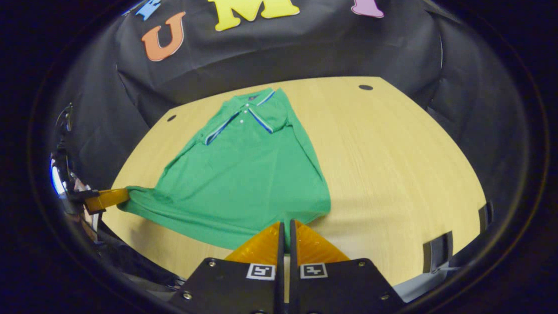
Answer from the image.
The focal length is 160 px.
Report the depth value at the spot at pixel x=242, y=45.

~48.0 centimetres

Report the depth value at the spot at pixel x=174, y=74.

~54.8 centimetres

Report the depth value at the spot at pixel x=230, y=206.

~25.2 centimetres

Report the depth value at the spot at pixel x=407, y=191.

~19.9 centimetres

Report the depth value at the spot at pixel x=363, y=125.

~33.6 centimetres

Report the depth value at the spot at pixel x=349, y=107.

~39.9 centimetres

